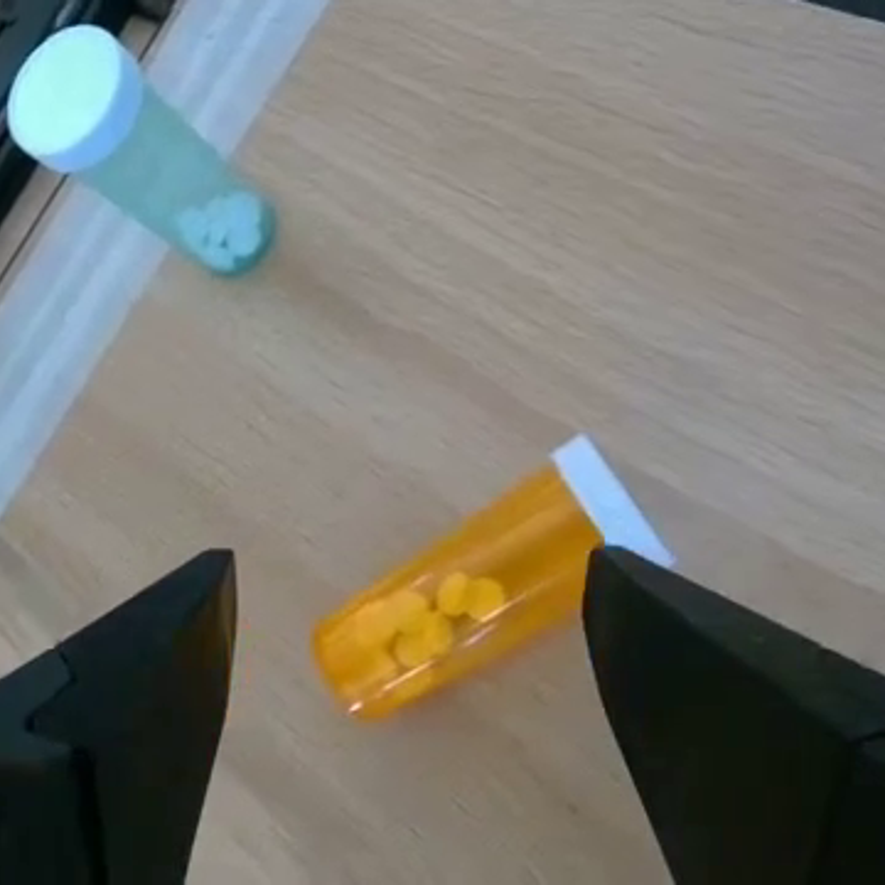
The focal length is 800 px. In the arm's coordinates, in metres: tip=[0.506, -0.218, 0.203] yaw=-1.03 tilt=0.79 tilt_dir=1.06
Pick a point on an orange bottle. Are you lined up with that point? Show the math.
Orange bottle: at (478, 593)
Spot straight below the gripper: (498, 610)
Error right in the picture ≈ -0.003 m
Error up in the picture ≈ 0.003 m
Picture right, in the arm's axes = (cos(yaw), sin(yaw)) = (cos(-1.03), sin(-1.03)) = (0.515, -0.857)
Picture up, in the arm's axes = (-sin(yaw), cos(yaw)) = (0.857, 0.515)
Move = error right * picture right + error up * picture up = -0.003 * (0.515, -0.857) + 0.003 * (0.857, 0.515) = (0.001, 0.004) m
Goal = tip + move = (0.506, -0.218) + (0.001, 0.004) = (0.507, -0.214) m
Length of the move = sqrt(0.001^2 + 0.004^2) = 0.004 m
Lined up (within 0.02 m)? 0.004 < 0.02, so yes
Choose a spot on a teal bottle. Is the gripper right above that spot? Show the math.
Teal bottle: at (141, 151)
Spot straight below the gripper: (498, 610)
Error right in the picture ≈ -0.053 m
Error up in the picture ≈ 0.084 m
Picture right, in the arm's axes = (cos(yaw), sin(yaw)) = (cos(-1.03), sin(-1.03)) = (0.515, -0.857)
Picture up, in the arm's axes = (-sin(yaw), cos(yaw)) = (0.857, 0.515)
Move = error right * picture right + error up * picture up = -0.053 * (0.515, -0.857) + 0.084 * (0.857, 0.515) = (0.045, 0.089) m
Goal = tip + move = (0.506, -0.218) + (0.045, 0.089) = (0.551, -0.129) m
Length of the move = sqrt(0.045^2 + 0.089^2) = 0.100 m
Lined up (within 0.02 m)? 0.100 >= 0.02, so no
